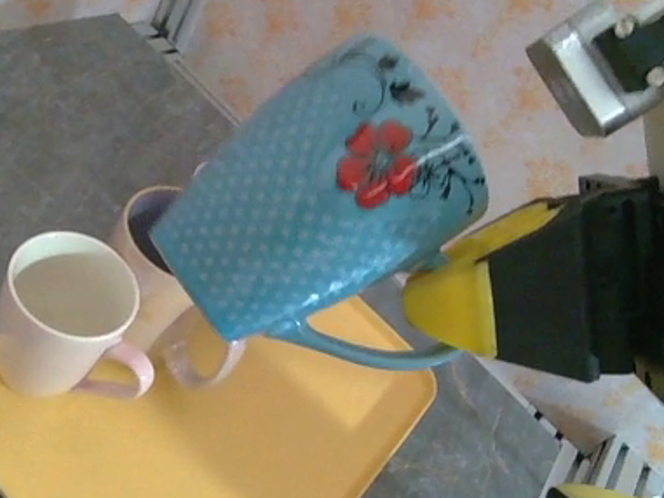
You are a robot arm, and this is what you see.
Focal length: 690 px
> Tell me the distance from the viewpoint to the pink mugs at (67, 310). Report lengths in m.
0.446 meters
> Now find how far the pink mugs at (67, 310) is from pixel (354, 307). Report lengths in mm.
310 millimeters
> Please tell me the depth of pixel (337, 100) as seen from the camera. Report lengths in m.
0.227 meters
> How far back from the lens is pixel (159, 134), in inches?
27.8 inches
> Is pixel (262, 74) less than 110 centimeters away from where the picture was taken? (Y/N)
Y
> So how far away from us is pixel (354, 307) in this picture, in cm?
68.2 centimeters
